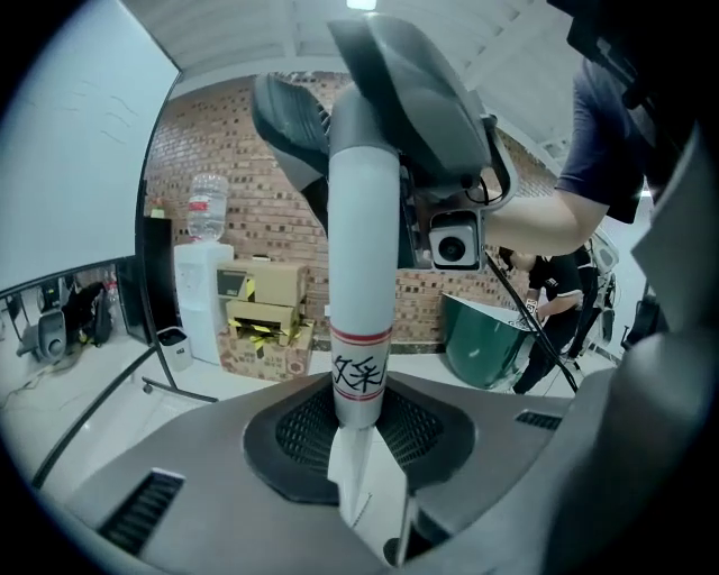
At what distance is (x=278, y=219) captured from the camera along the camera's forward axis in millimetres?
1167

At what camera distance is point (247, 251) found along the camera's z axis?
1.192 metres

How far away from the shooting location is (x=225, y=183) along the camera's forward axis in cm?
89.0

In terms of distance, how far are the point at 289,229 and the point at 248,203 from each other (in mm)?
390

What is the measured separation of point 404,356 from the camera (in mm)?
1463

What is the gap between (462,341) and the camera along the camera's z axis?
3.508 feet

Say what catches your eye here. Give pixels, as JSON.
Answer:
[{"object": "water dispenser", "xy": [202, 293]}, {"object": "white broom handle", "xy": [363, 281]}]

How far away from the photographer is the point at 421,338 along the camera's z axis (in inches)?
58.66

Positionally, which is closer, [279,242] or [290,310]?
[290,310]

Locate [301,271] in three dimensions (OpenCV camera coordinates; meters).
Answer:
(-0.314, -0.053, 1.040)

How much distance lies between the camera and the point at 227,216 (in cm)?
111.5

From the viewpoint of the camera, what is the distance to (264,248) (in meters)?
1.202

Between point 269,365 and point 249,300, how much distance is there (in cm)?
43.4

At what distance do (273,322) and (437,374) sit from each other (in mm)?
1330

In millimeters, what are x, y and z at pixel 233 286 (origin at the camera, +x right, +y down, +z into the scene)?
(-718, 45, 907)

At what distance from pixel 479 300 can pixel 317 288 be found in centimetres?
157.4

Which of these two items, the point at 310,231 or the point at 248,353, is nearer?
the point at 248,353
